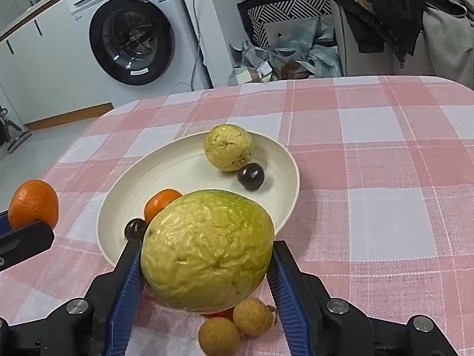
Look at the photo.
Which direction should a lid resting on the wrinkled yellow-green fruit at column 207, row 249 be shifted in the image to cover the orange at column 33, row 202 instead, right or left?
Left
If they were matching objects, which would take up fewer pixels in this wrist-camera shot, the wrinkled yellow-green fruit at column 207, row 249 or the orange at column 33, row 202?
The orange
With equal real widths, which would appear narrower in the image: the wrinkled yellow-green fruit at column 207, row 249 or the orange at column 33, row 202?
The orange
